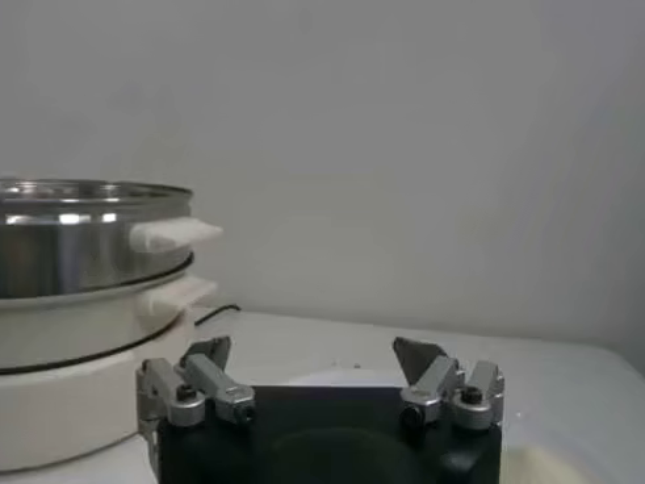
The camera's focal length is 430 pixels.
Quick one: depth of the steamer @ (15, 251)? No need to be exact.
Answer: 280 mm
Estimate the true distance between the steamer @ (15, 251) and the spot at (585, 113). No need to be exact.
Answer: 676 mm
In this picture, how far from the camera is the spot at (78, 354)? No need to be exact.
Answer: 327 mm
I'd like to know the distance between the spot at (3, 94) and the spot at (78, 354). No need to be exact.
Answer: 689 mm
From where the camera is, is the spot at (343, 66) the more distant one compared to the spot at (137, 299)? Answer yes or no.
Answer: yes
